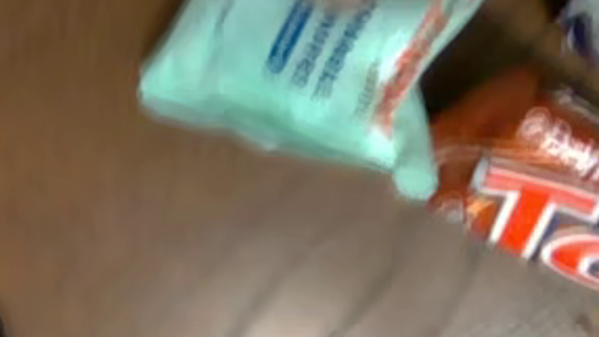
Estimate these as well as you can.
What depth does the camera see the surface at (143,254) at?
Answer:
Around 20.3 centimeters.
What's the camera's distance to the surface at (440,220)?
Answer:
Around 20.2 centimeters.
Pick the farther one: the surface at (103,277) or the surface at (549,101).
Answer:
The surface at (103,277).
Report the depth value at the surface at (206,72).
Answer:
Around 16.3 centimeters.
Estimate how far from the lens the surface at (520,283) is.
Answer:
Around 20.8 centimeters.
From this vantage point, how far off is the surface at (97,59)?
Answer:
Around 18.9 centimeters.
